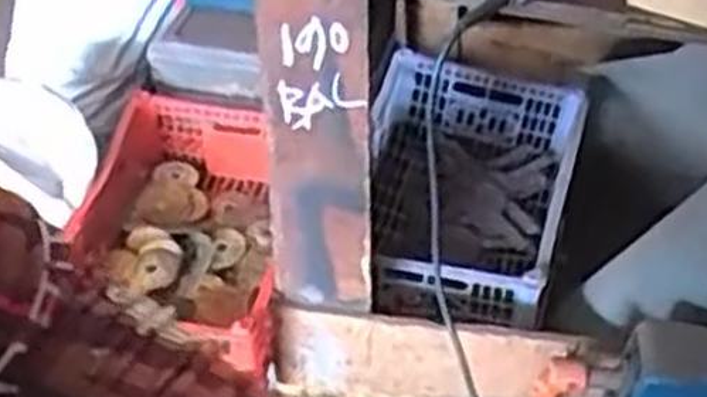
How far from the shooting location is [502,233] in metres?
1.615

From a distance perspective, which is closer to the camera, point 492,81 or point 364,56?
point 364,56

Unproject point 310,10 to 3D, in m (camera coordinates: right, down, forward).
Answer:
(-0.042, -0.188, 1.093)

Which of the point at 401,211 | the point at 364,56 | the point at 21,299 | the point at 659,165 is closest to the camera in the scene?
the point at 21,299

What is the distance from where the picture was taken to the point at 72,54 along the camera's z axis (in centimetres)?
178.5

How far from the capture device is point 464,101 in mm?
1728

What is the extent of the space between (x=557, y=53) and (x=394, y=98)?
14.49 inches

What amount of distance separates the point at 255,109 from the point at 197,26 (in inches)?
6.24

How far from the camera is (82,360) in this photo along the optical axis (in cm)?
34.9

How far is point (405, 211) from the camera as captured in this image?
1.674 m

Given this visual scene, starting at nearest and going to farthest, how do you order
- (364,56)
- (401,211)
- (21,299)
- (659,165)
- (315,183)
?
(21,299) → (364,56) → (315,183) → (401,211) → (659,165)

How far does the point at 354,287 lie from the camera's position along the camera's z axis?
1.352 meters

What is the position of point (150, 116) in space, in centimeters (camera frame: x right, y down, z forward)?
(-30.5, -12.4, 168.3)

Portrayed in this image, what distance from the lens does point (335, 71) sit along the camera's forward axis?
1157 mm

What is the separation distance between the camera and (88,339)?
354mm

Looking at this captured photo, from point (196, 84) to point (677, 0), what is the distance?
88.3 centimetres

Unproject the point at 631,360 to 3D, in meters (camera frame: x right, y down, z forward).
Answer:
(0.316, 0.185, 1.215)

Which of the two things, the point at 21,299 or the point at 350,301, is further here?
the point at 350,301

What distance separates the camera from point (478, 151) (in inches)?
68.68

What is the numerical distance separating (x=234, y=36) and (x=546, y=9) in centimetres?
74.1

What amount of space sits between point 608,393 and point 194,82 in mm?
814

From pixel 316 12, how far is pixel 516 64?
38.22 inches
